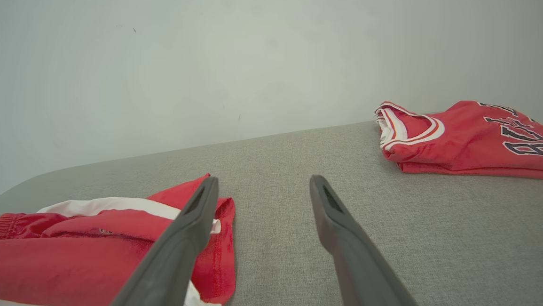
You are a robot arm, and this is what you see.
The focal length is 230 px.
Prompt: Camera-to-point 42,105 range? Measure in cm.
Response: Looks like 63.9 cm.

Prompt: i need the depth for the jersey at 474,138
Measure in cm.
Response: I'd estimate 26.2 cm.

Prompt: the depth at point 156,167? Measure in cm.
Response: That's 40.3 cm.

